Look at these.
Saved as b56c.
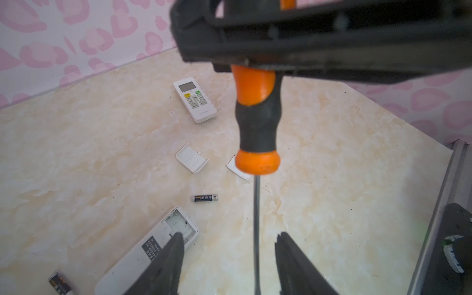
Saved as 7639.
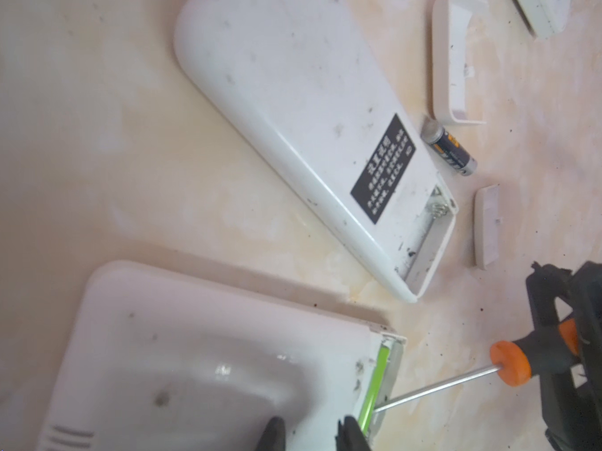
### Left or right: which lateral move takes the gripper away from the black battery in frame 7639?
left

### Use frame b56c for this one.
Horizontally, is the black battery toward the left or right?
left

